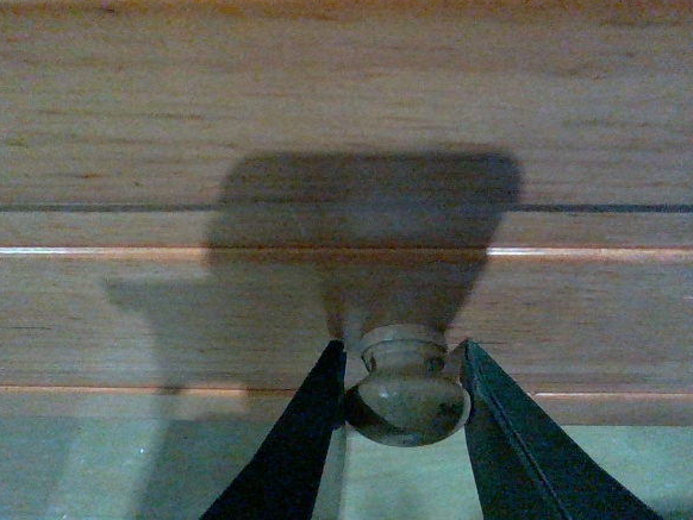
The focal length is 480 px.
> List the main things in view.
Gripper fingers, a round knob, wooden panels
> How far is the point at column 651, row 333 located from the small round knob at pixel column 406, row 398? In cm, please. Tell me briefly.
Roughly 5.1 cm in a straight line.
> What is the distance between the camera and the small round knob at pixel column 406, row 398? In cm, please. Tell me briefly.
About 8.3 cm from the camera.
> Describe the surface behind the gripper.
It is a light brown wooden surface with visible grain and horizontal grooves, like the front of a piece of furniture.
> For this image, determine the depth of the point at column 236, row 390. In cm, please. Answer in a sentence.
I'd estimate 12.9 cm.
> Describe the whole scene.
Two dark gripper fingers reach in from the bottom of the view, on either side of a rounded knob. Behind them is wood with horizontal lines running across it, and a large dark shadow falls over the middle. The lighting is dim and the image is a little grainy.
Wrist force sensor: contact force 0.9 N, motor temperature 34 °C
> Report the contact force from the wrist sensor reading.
0.9 N
